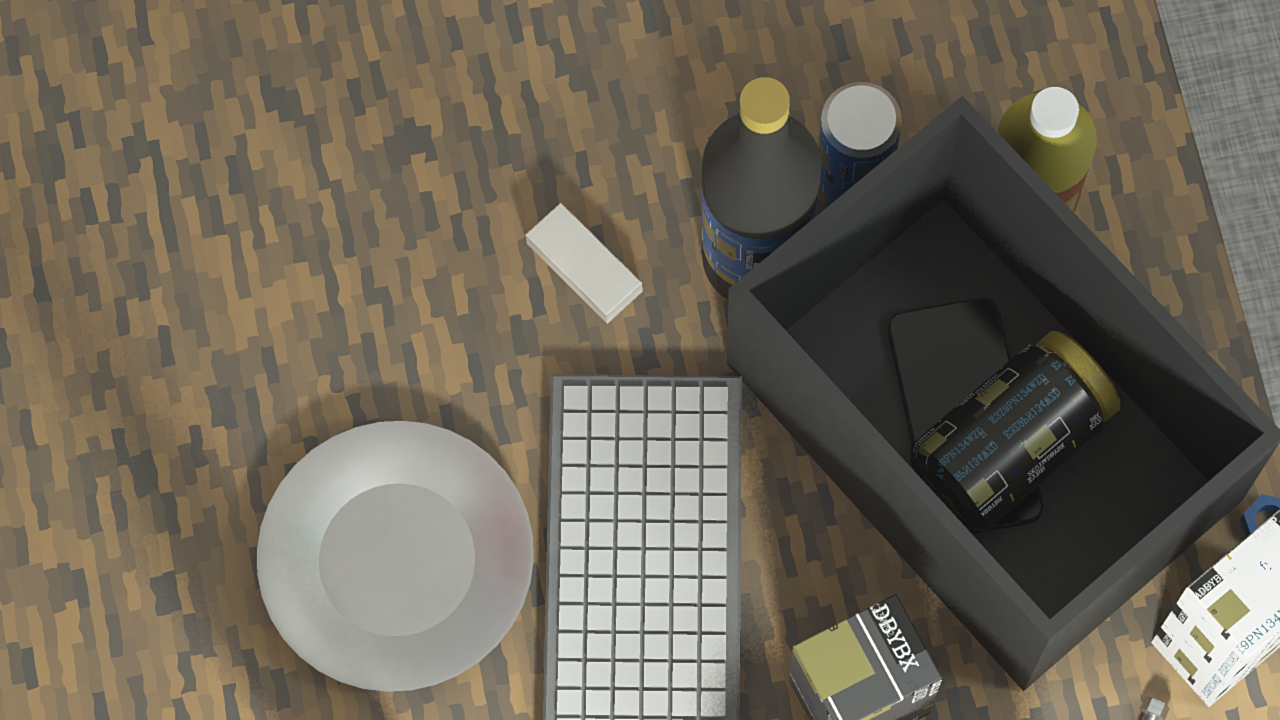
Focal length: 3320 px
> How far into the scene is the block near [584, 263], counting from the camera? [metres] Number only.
2.27
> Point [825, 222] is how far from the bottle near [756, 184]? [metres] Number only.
0.07
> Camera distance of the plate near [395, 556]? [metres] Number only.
2.23
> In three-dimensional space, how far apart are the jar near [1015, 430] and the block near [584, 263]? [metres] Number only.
0.32
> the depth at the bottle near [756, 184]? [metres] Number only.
2.08
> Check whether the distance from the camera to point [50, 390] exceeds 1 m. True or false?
true
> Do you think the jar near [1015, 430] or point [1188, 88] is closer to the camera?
jar near [1015, 430]
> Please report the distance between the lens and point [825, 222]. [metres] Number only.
2.12
